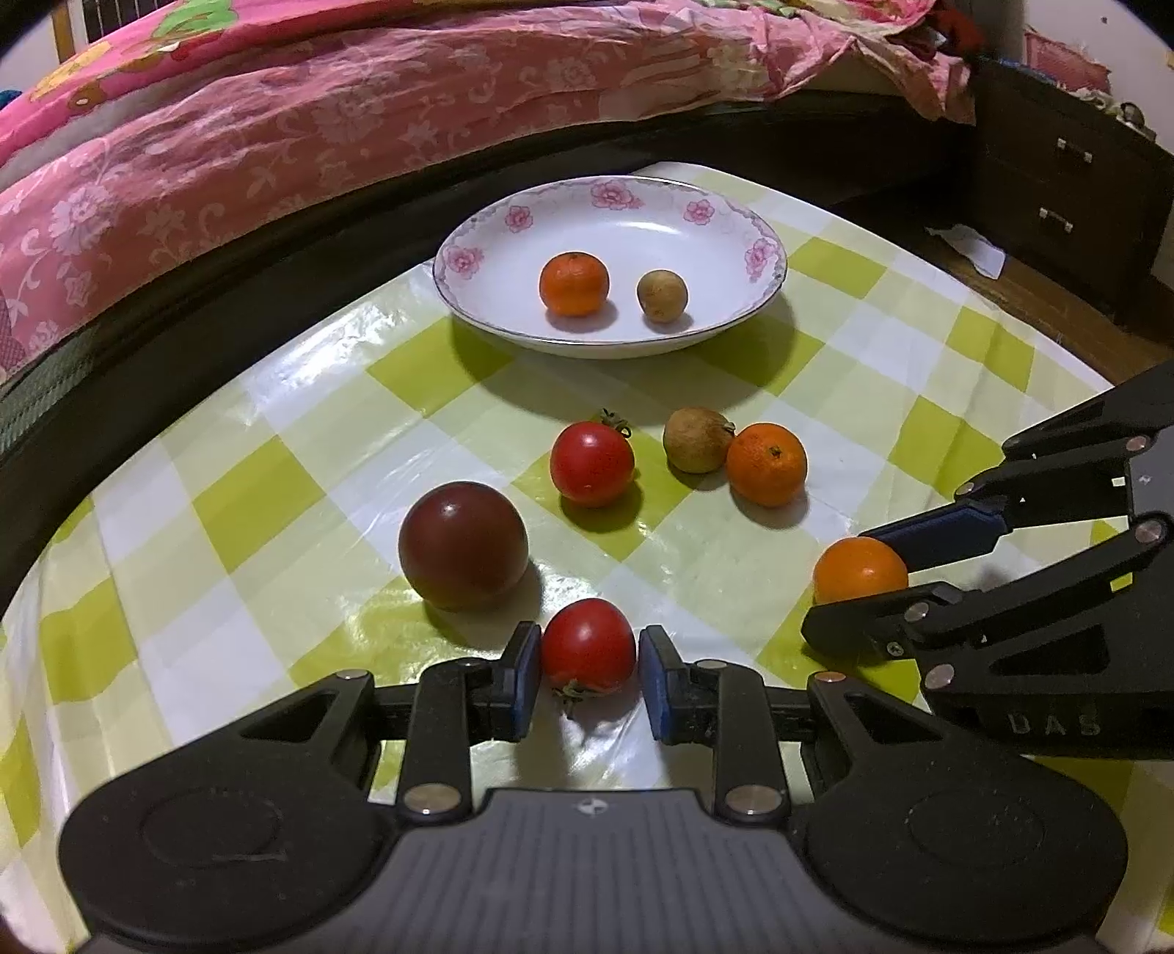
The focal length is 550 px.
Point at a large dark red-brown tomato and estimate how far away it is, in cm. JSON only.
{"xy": [462, 538], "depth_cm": 16.1}
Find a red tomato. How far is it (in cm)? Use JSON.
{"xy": [588, 643], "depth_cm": 14.3}
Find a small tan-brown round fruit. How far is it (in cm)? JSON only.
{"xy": [698, 435], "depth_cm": 20.0}
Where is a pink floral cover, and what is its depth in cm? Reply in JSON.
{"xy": [266, 133], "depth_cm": 20.9}
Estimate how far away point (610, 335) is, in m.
0.258
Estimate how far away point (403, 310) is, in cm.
28.2
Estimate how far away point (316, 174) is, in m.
0.243
